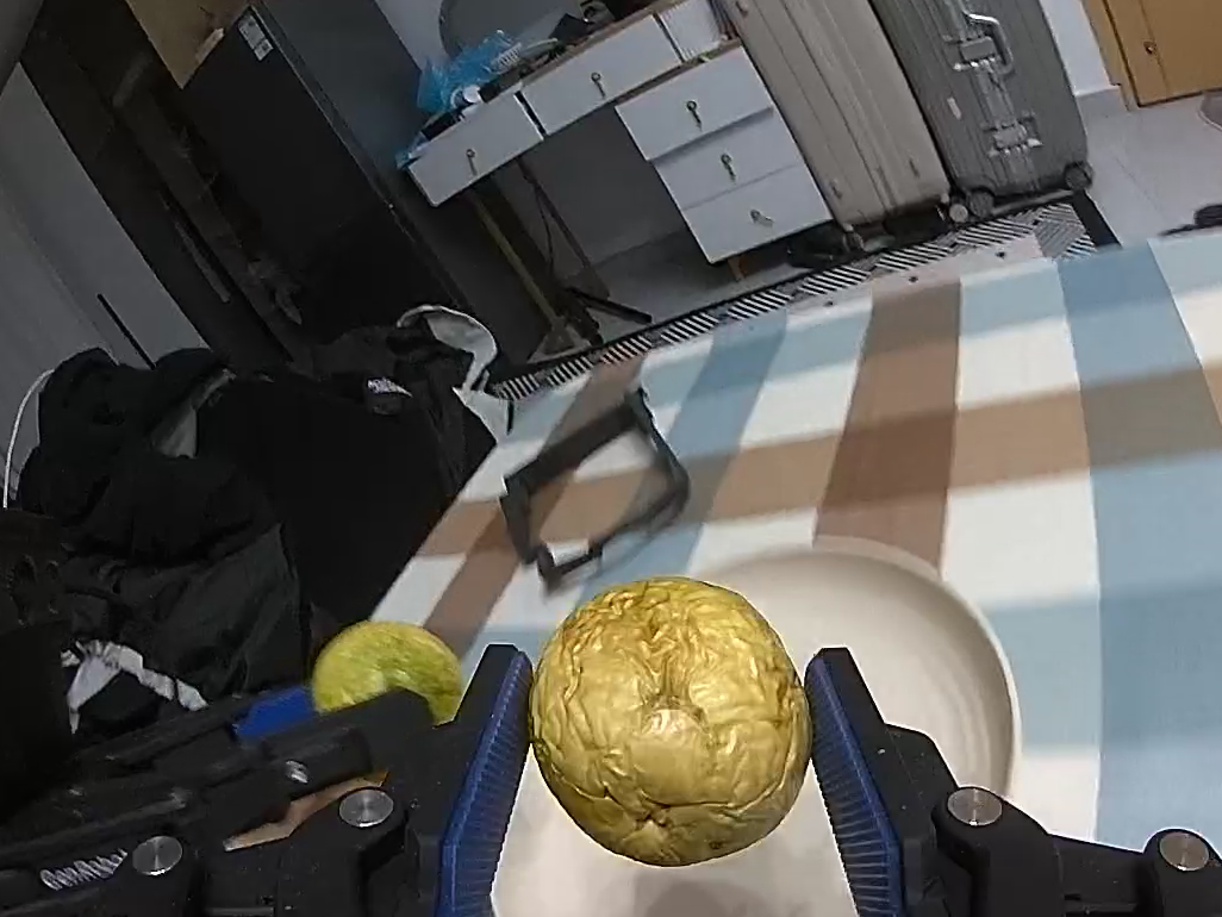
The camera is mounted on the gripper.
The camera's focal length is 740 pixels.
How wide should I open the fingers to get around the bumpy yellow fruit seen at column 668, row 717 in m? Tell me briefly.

0.040m

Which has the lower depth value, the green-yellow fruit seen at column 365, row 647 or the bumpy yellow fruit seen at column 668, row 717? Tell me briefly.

Looks like the bumpy yellow fruit.

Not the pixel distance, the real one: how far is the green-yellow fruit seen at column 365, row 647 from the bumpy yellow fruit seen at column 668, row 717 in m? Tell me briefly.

Around 0.130m, point to point.

